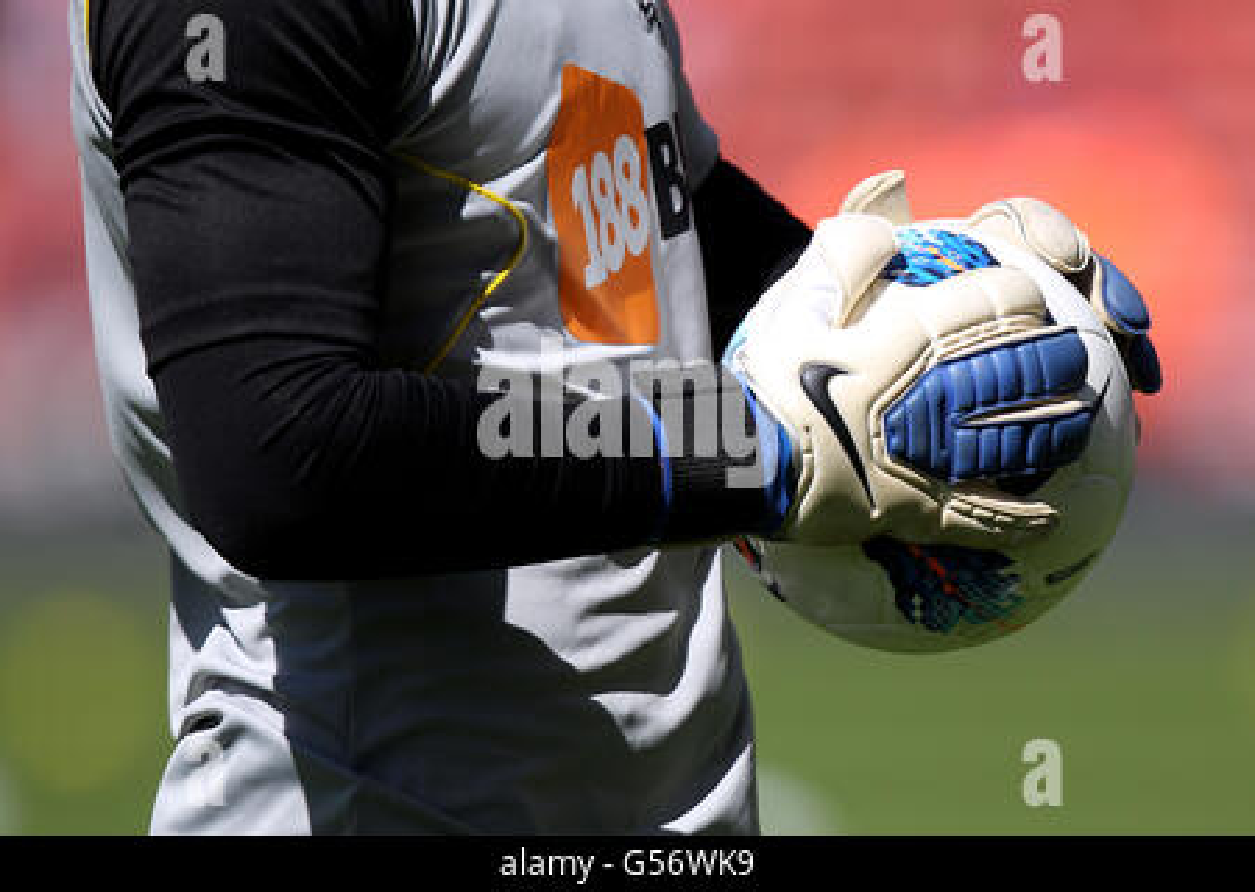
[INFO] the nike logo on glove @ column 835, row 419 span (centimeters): 8
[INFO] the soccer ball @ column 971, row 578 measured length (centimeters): 21
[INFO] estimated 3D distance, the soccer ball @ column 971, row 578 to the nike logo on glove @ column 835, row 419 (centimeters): 14
